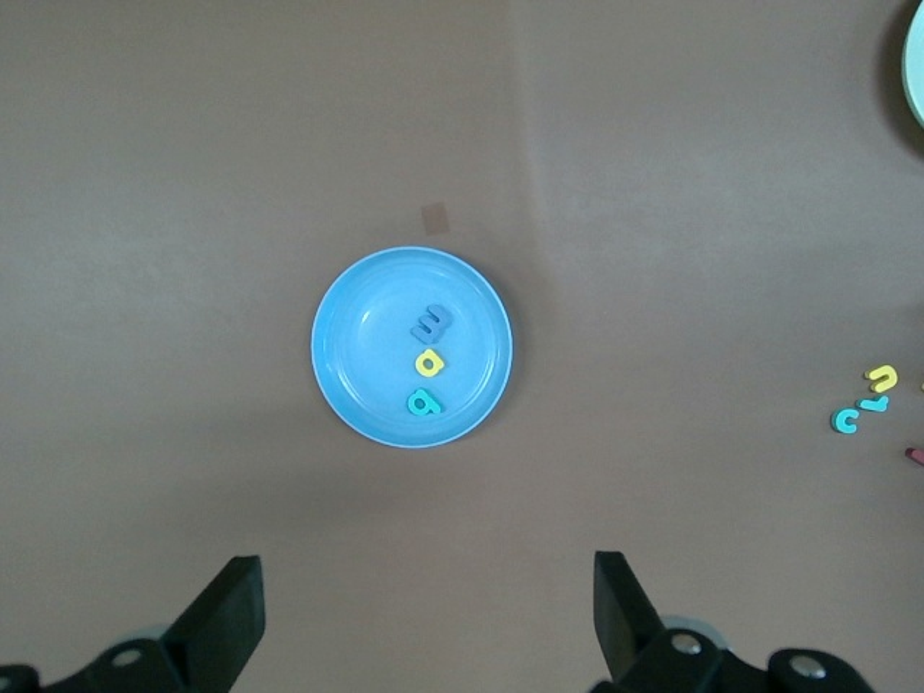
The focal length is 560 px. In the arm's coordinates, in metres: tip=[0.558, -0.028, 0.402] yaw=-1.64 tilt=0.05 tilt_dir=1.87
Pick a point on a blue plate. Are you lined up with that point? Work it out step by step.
Blue plate: pixel (406, 302)
Going straight down, the gripper lands at: (475, 371)
Offset right in the image: about -0.069 m
Offset up in the image: about 0.070 m
Image right, in the arm's axes = (cos(yaw), sin(yaw)) = (cos(-1.64), sin(-1.64)) = (-0.069, -0.998)
Image up, in the arm's axes = (-sin(yaw), cos(yaw)) = (0.998, -0.069)
Move = offset right * image right + offset up * image up = -0.069 * (-0.069, -0.998) + 0.070 * (0.998, -0.069) = (0.075, 0.064) m
New position = tip + move = (0.558, -0.028) + (0.075, 0.064) = (0.633, 0.036) m
Length of the move = sqrt(0.075^2 + 0.064^2) = 0.099 m
Lined up (within 0.02 m)? 0.099 >= 0.02, so no
